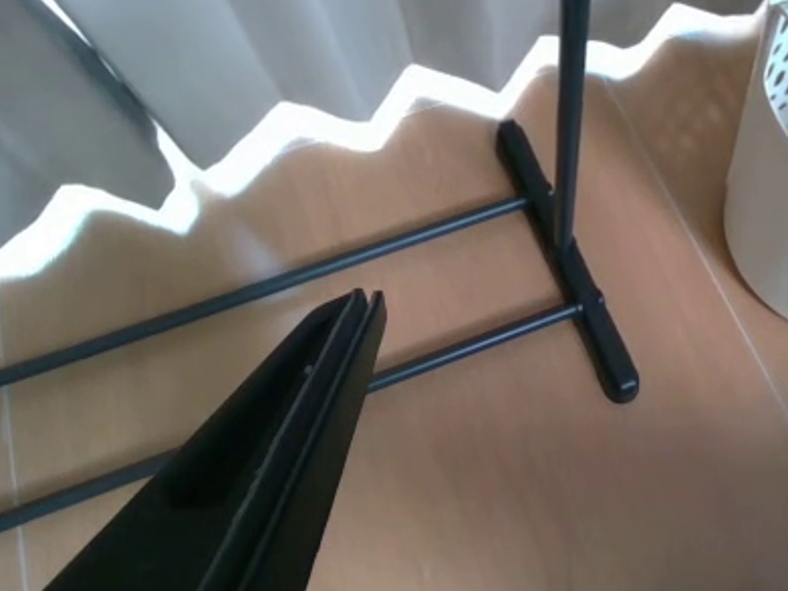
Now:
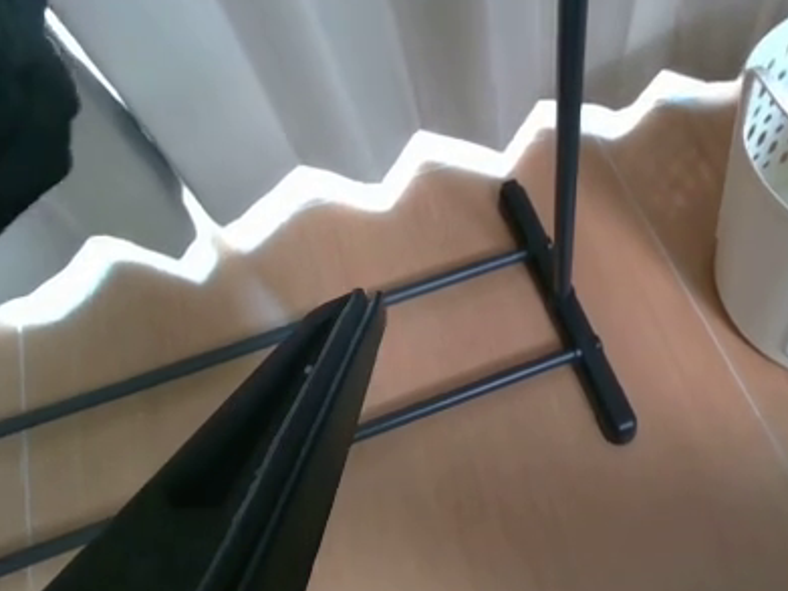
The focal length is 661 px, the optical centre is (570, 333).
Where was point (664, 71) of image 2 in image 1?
[675, 4]
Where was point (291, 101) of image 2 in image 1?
[269, 34]
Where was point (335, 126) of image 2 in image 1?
[319, 61]
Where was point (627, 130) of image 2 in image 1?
[635, 69]
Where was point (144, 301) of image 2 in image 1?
[123, 252]
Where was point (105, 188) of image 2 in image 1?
[75, 133]
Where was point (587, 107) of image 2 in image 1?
[593, 46]
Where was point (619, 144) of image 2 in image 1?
[626, 83]
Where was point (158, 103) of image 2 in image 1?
[122, 36]
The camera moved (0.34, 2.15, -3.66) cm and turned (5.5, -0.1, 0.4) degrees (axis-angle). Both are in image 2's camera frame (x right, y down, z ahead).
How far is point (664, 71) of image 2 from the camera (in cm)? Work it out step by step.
Same point in image 1: (675, 4)
Lens distortion: small
Without the rotation = (675, 4) rotated by (-5.5, 0.1, -0.4) degrees = (670, 79)
Disparity in y = 79 - 71 = 8 px, too small to triangulate
Estimated depth ≈ 103.7 cm
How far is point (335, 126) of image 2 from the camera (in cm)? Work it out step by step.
Same point in image 1: (319, 61)
Lens distortion: small
Without the rotation = (319, 61) rotated by (-5.5, 0.1, -0.4) degrees = (327, 134)
Disparity in x = 327 - 335 = -8 px, too small to triangulate
Estimated depth ≈ 84.2 cm
